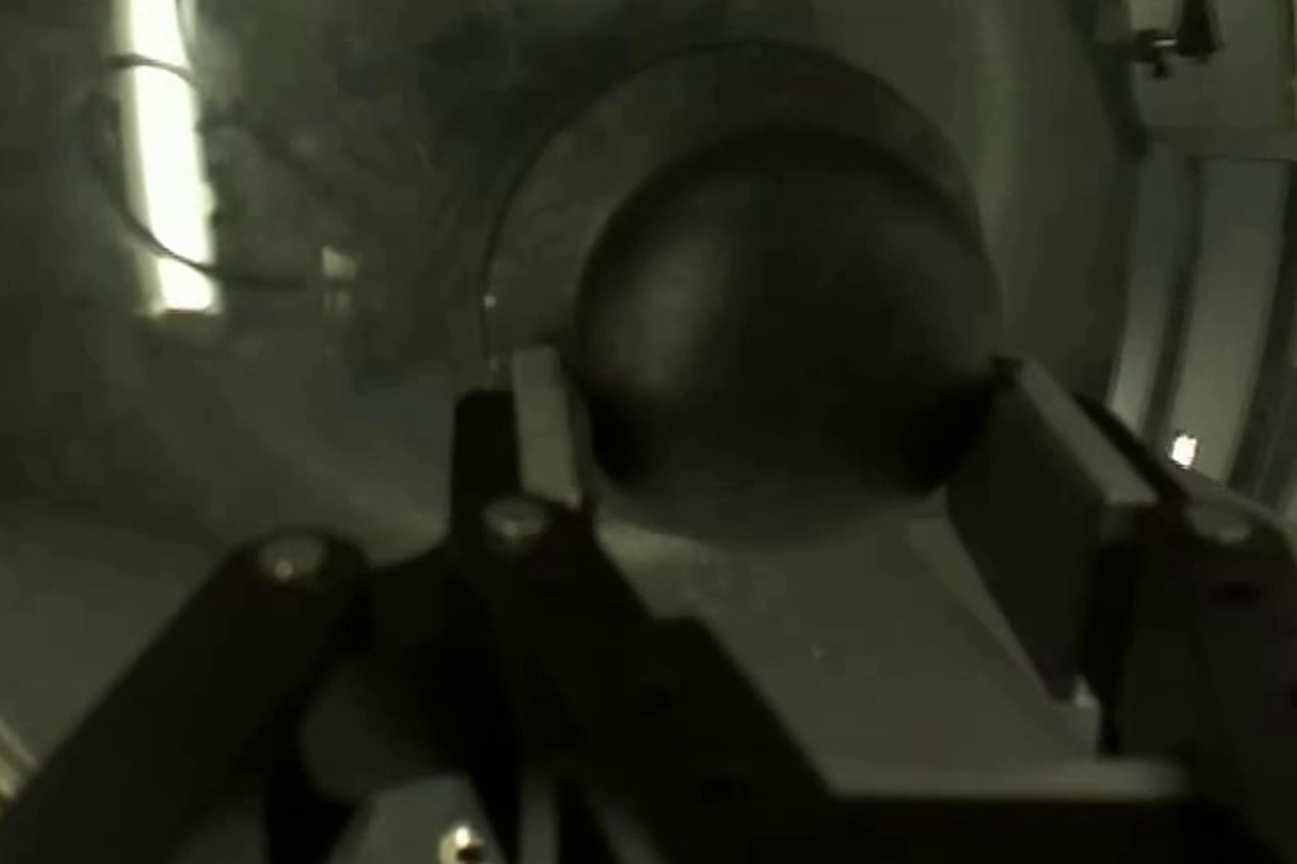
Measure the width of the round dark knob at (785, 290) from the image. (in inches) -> From the image, the width of the round dark knob at (785, 290) is estimated at 2 in.
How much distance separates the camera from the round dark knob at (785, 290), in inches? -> The range from the camera to the round dark knob at (785, 290) is 6 in.
